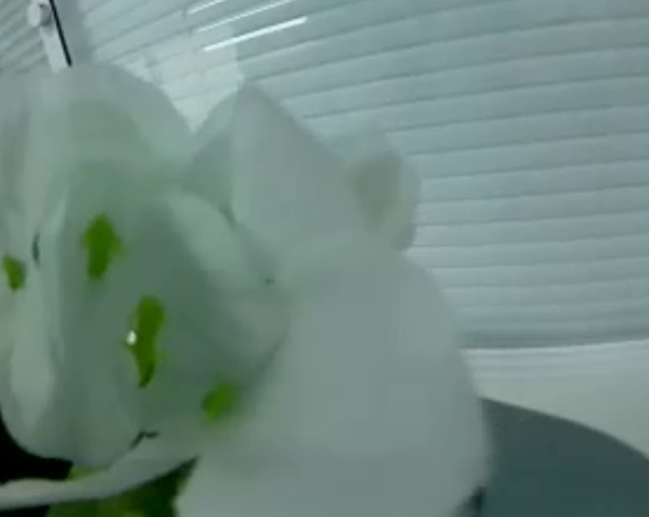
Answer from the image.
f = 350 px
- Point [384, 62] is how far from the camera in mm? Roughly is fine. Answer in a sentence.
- Measured from the camera, point [384, 62] is 283 mm away.
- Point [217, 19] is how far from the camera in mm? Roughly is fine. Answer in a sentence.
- Measured from the camera, point [217, 19] is 279 mm away.
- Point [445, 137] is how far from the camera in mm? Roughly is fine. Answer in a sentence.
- Measured from the camera, point [445, 137] is 309 mm away.
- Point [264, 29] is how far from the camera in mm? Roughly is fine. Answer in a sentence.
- Measured from the camera, point [264, 29] is 280 mm away.
